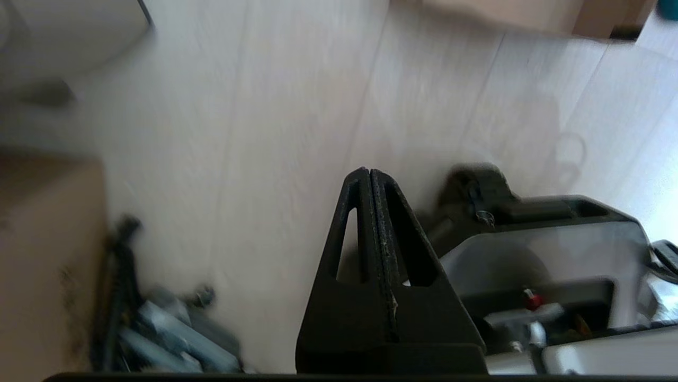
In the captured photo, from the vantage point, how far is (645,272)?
1.650ft

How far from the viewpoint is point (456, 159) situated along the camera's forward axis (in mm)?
666

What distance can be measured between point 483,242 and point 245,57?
17.26 inches

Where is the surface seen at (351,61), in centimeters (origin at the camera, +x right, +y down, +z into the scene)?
(2.2, -22.1, 56.4)

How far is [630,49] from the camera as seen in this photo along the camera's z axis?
2.049 feet

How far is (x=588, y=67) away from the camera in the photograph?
0.626 m

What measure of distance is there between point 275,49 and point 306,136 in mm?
148

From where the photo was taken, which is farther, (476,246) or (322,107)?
(322,107)

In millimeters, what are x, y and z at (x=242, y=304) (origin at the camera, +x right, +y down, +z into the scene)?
(-206, 231, 739)

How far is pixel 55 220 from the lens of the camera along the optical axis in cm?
45.0

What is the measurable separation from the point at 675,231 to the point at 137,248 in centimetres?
122.0

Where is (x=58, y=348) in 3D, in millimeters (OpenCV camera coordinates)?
(-406, 221, 499)

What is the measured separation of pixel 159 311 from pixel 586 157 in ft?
2.983

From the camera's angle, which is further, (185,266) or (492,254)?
(185,266)

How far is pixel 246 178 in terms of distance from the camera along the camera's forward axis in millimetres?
620

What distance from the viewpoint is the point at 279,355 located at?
81.8 cm

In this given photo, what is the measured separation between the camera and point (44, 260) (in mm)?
433

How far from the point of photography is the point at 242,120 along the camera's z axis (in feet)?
1.895

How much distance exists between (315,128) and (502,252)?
35.4cm

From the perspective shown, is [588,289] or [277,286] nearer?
[588,289]

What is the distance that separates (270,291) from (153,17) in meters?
0.534
